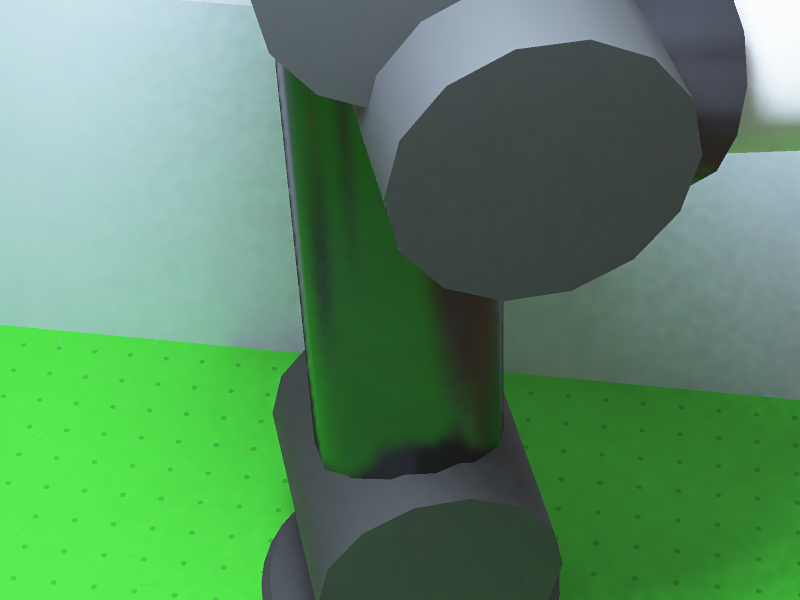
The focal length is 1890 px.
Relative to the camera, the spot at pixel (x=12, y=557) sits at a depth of 89.0 centimetres.
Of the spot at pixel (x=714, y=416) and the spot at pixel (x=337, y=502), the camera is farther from the spot at pixel (x=714, y=416).
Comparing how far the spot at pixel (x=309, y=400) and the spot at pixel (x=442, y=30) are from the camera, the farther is the spot at pixel (x=309, y=400).
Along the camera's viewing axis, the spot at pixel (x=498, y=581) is 76.8 centimetres out.
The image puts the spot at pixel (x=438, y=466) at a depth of 73.7 centimetres.
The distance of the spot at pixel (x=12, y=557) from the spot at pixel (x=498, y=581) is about 25.4 centimetres.
